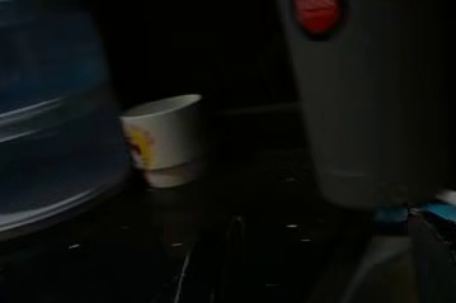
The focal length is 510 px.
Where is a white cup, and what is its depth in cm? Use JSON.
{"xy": [163, 129], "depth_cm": 52.5}
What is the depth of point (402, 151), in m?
0.381
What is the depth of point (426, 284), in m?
0.091
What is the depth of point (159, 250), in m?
0.413
